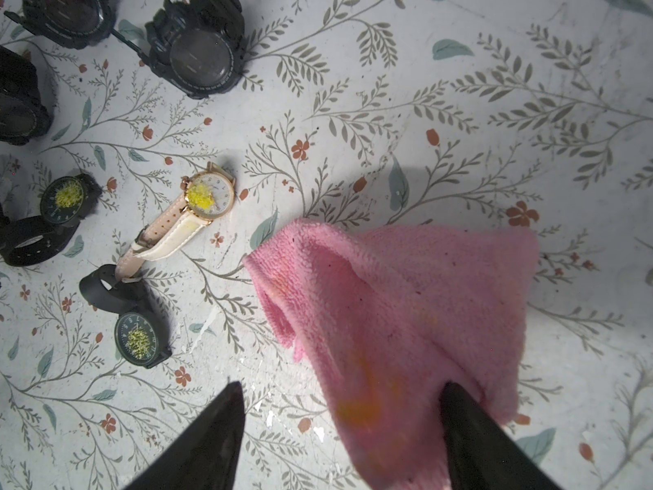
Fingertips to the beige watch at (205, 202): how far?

Roughly 15.2 cm

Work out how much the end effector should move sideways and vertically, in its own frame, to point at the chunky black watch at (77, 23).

Left 22.1 cm / up 13.6 cm

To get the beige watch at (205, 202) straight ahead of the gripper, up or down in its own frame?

Up

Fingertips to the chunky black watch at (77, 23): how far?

Roughly 33.2 cm

